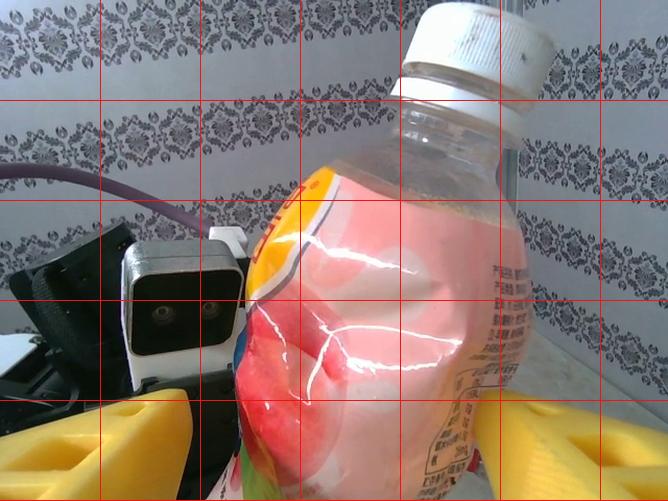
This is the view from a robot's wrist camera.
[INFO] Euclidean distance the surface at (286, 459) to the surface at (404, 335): 3 cm
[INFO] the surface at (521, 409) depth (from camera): 8 cm
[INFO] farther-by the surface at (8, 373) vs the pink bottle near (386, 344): 18 cm
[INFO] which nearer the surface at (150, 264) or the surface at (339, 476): the surface at (339, 476)
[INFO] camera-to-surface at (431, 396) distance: 7 cm
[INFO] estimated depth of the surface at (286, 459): 8 cm
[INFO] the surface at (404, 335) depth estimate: 7 cm
